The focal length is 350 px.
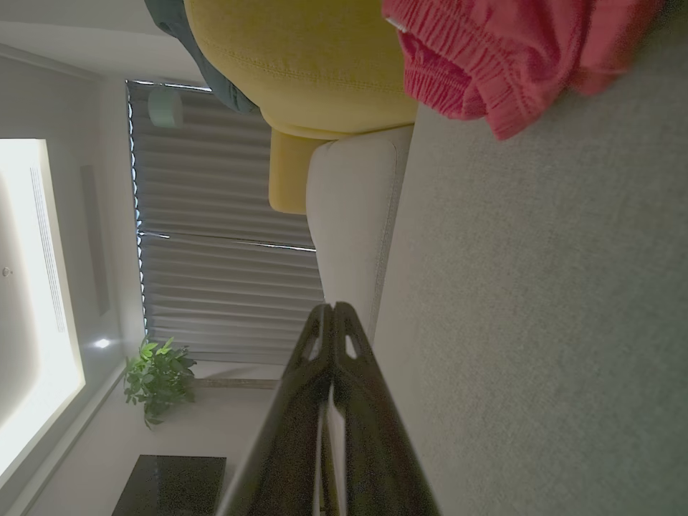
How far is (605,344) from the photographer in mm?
134

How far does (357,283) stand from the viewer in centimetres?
70.2

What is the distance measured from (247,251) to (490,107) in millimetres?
3861

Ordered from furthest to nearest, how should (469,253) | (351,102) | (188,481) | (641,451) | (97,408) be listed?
(97,408) → (188,481) → (351,102) → (469,253) → (641,451)

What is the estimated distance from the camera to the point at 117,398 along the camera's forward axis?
11.092 feet

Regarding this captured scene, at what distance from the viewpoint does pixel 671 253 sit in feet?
0.382

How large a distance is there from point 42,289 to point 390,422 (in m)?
3.386

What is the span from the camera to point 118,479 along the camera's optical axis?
2536mm

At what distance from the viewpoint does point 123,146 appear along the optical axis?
11.166ft

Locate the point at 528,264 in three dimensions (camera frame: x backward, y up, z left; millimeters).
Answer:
(-176, -4, -90)

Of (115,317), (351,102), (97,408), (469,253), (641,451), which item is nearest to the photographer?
(641,451)

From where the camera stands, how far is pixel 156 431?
3050 millimetres

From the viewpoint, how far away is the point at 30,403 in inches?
95.15

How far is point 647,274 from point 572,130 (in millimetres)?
71

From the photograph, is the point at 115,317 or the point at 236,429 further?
the point at 115,317

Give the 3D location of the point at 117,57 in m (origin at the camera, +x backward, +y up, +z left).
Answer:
(-2.206, 1.252, 1.414)

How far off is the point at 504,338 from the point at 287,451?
0.158 metres

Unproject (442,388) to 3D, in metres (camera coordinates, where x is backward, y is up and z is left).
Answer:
(-0.240, -0.090, -0.068)

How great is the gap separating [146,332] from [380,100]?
4.321 meters

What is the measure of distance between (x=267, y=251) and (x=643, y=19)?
388.7cm

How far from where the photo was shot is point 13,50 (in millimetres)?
2115

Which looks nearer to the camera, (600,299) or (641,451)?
(641,451)

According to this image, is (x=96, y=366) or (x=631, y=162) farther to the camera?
(x=96, y=366)
